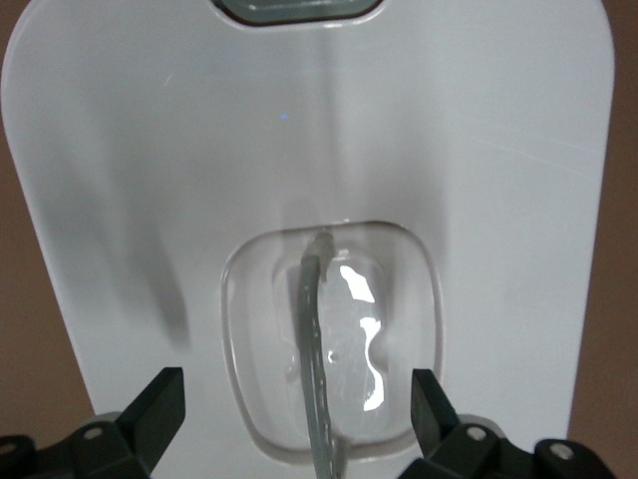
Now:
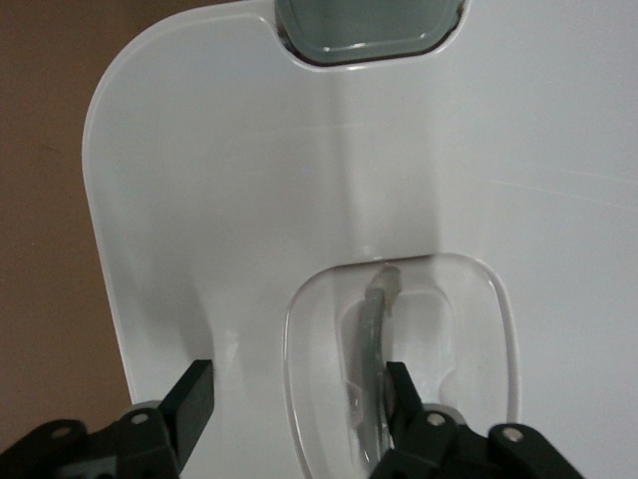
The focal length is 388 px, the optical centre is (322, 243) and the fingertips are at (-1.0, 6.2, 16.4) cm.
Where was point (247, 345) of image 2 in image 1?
[186, 307]
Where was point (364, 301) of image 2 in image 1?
[300, 267]
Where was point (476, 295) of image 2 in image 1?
[406, 263]
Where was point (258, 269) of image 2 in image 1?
[192, 231]
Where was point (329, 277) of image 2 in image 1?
[264, 241]
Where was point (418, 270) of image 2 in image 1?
[350, 236]
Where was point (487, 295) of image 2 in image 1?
[417, 264]
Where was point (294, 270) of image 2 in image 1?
[228, 233]
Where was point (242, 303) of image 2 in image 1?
[178, 264]
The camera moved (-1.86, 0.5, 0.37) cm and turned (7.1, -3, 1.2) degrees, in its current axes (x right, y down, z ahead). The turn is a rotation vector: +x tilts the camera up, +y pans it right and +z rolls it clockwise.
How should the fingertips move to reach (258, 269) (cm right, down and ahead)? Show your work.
Same point in image 1: (192, 231)
Lens distortion: small
Without the rotation = (192, 231) rotated by (-7.1, 3, -1.2) degrees = (214, 281)
Disparity in x = 214 - 258 = -44 px
Pixels from centre = 214 - 322 = -108 px
Depth = (focal length * move right - pixels from centre * move ahead) / disparity = (388 * (-1.86) - (-108) * 0.37) / (-44) = (-721.68 - (-39.96)) / (-44) = -681.72 / (-44) = 15.5 cm
Right of the camera = (x - centre x) * depth / focal length = (258 - 322) * 15.5 / 388 = -2.6 cm
Down from the camera = (y - centre y) * depth / focal length = (269 - 243) * 15.5 / 388 = 1.0 cm
From the fingertips = (right, down, depth) - fingertips = (-2.6, 1.0, 15.5) - (-1.0, 6.2, 16.4) = (-1.6, -5.2, -0.9) cm
Would closing now pinch that exact spot? no
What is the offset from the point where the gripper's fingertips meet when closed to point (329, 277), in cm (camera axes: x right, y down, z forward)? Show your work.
Same point in image 1: (264, 241)
Lens distortion: small
Without the rotation = (264, 241) rotated by (-7.1, 3, -1.2) degrees = (285, 290)
Disparity in x = 285 - 329 = -44 px
Pixels from centre = 285 - 322 = -37 px
Depth = (focal length * move right - pixels from centre * move ahead) / disparity = (388 * (-1.86) - (-37) * 0.37) / (-44) = (-721.68 - (-13.69)) / (-44) = -707.99 / (-44) = 16.1 cm
Right of the camera = (x - centre x) * depth / focal length = (329 - 322) * 16.1 / 388 = 0.3 cm
Down from the camera = (y - centre y) * depth / focal length = (277 - 243) * 16.1 / 388 = 1.4 cm
From the fingertips = (right, down, depth) - fingertips = (0.3, 1.4, 16.1) - (-1.0, 6.2, 16.4) = (1.3, -4.8, -0.3) cm
Would closing now pinch that exact spot? no
